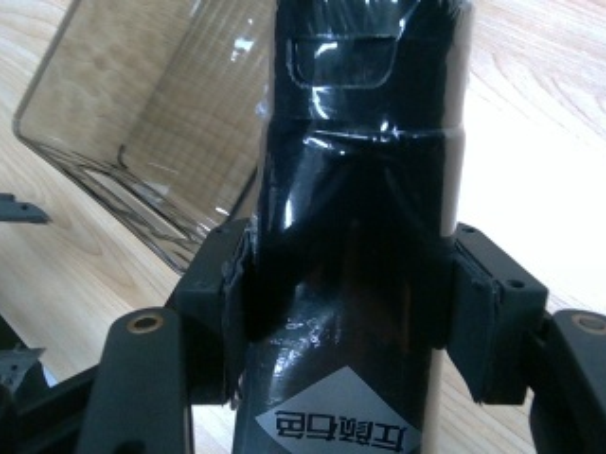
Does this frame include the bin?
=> Yes
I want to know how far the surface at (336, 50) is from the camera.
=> ~0.070 m
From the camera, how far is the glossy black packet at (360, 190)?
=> ~0.073 m
